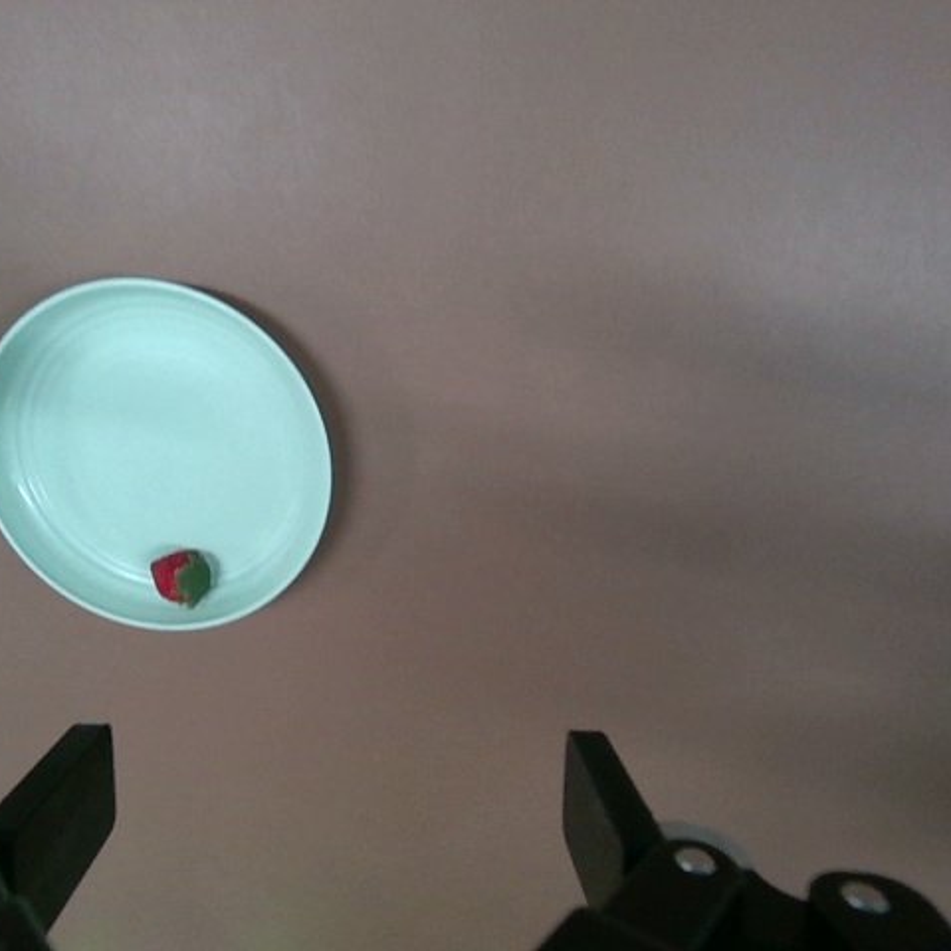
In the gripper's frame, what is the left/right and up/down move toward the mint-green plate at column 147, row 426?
12.5 centimetres to the left / 7.0 centimetres up
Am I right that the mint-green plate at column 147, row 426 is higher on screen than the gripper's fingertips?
yes
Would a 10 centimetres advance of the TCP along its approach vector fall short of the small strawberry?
yes
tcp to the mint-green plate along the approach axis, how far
27.3 centimetres
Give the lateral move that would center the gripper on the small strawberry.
10.7 centimetres to the left
